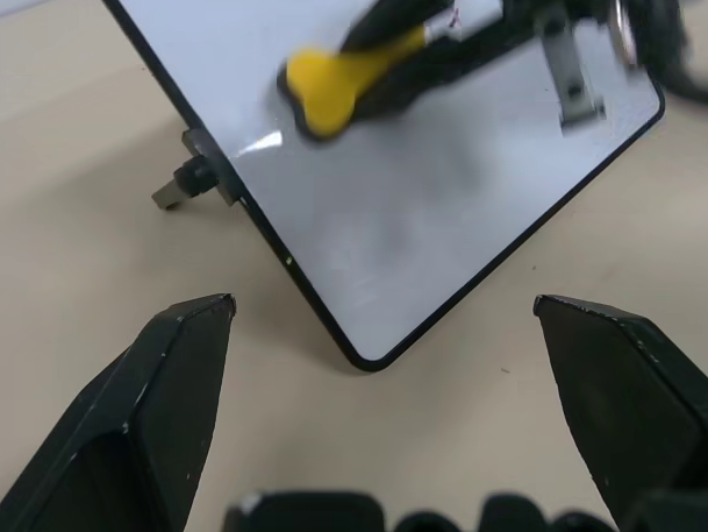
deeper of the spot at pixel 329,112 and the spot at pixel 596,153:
the spot at pixel 596,153
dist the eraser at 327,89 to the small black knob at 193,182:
0.064 m
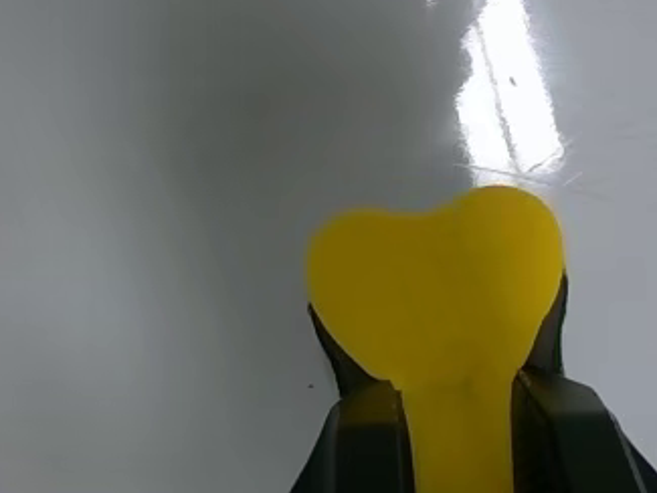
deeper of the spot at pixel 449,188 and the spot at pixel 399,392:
the spot at pixel 449,188
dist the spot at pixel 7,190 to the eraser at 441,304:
0.072 m
